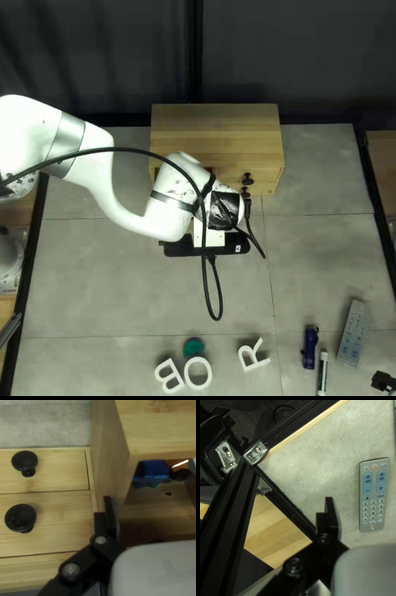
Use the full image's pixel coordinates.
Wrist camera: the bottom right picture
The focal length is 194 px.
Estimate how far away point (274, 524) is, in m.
0.387
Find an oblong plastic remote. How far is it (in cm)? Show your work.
Pixel: (373, 495)
Endpoints: (359, 494), (386, 495)
Span in the image = √((386 - 359)² + (495 - 494)²) = 27 px
Real span ≈ 4.8 cm
Distance = focal length · real span / span in the image = 194 · 4.8 / 27 = 34.5 cm
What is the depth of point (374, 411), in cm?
27.4
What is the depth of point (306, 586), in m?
0.101
